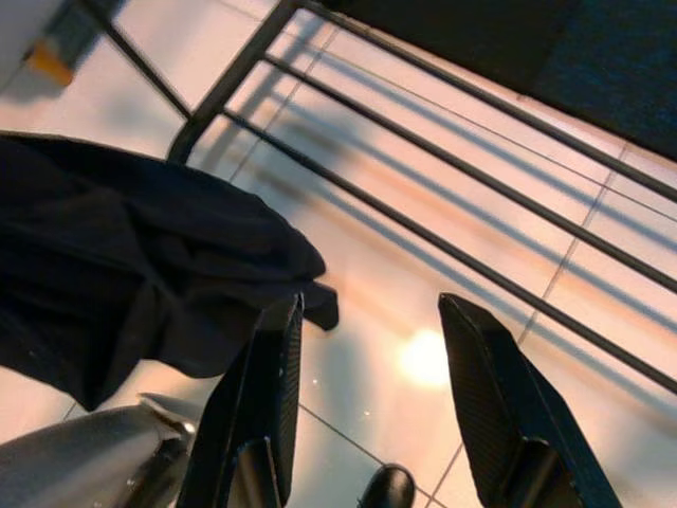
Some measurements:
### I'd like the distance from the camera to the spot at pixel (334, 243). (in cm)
The estimated depth of the spot at pixel (334, 243) from the camera is 73.0 cm.

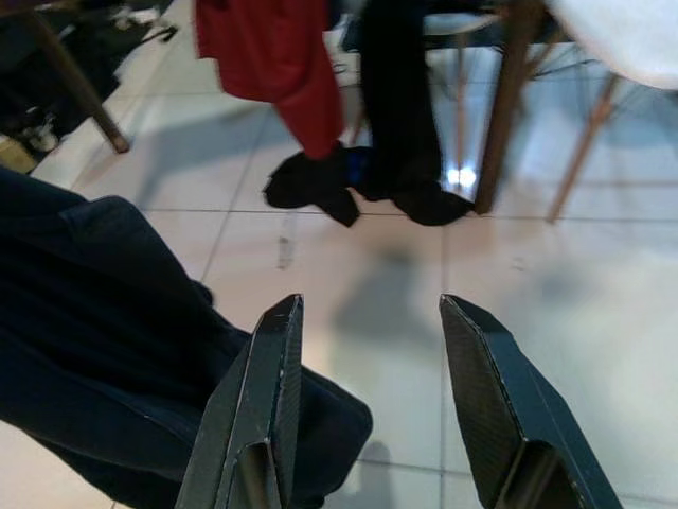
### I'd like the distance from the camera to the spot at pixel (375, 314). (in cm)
The estimated depth of the spot at pixel (375, 314) from the camera is 87.9 cm.

